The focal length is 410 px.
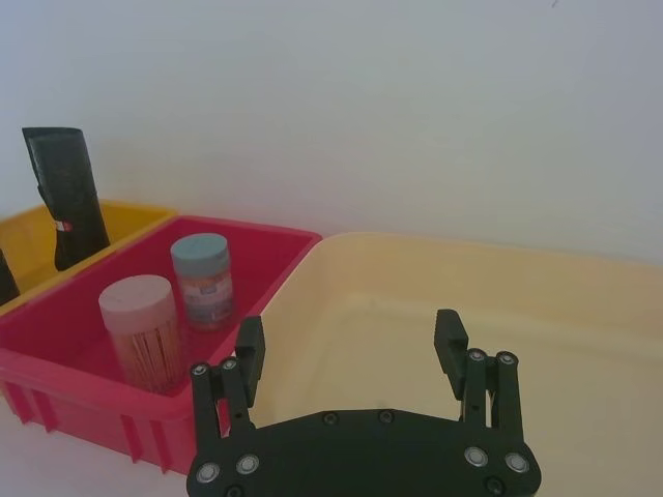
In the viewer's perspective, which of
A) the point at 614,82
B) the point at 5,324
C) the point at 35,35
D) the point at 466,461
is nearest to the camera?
the point at 466,461

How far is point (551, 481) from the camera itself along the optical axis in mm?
253

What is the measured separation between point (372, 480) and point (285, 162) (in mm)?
376

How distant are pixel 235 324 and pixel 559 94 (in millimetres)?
347

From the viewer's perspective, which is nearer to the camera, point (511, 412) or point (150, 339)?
point (511, 412)

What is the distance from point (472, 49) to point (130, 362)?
0.369 meters

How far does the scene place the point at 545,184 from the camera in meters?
0.368

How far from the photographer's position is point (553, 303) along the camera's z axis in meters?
0.374

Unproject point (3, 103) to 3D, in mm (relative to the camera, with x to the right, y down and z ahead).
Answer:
(-423, -187, 517)

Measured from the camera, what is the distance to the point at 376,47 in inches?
14.14

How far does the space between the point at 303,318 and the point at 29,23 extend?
455 mm

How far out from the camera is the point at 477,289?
391 millimetres

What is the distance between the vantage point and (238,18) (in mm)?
383

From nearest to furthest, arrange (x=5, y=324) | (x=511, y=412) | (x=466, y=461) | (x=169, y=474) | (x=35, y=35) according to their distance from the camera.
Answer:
(x=466, y=461) < (x=511, y=412) < (x=169, y=474) < (x=5, y=324) < (x=35, y=35)

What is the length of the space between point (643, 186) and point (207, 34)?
425 mm

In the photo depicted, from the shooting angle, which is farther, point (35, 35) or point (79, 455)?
point (35, 35)

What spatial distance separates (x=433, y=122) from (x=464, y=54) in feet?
0.201

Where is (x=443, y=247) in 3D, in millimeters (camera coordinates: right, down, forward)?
(105, 0, 386)

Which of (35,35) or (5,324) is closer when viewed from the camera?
(5,324)

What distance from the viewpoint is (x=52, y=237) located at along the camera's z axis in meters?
0.488

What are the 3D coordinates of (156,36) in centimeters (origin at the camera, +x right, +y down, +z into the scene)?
(-18.2, -21.9, 41.6)

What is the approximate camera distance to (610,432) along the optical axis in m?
0.284

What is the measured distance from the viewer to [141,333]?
0.288 m
